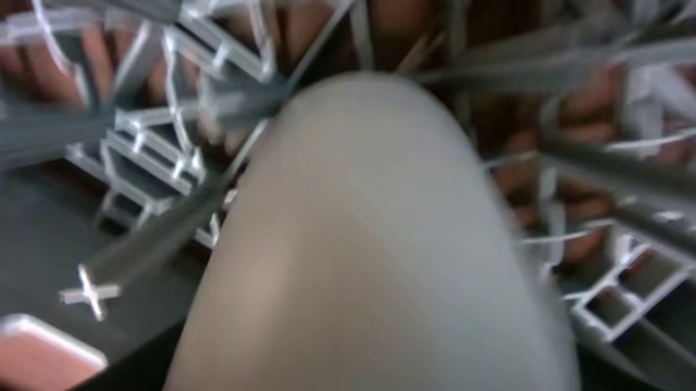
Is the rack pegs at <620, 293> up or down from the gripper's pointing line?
down

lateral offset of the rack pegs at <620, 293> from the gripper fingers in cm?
13.9 to the right

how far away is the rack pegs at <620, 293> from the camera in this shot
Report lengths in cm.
17.9

